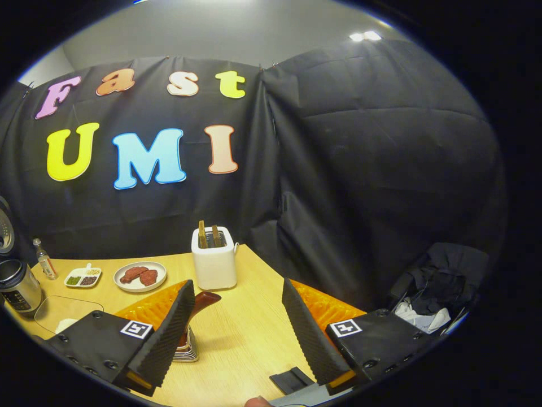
Query: Range to the white toaster near (214, 265)? Roughly is fine. Don't use digits.
Result: Forty-five centimetres
Query: How far does the camera sit from the light wooden table near (242, 333)? Roughly is fine. Don't use digits.
Result: Thirty centimetres
Query: Which would the camera see as farther away: the surface at (254, 173) or the surface at (103, 310)?
Result: The surface at (254, 173)
Query: In the actual world, the light wooden table near (242, 333) is how far from the white toaster near (214, 265)? Roughly is fine. Don't use digits.
Result: Twenty-three centimetres
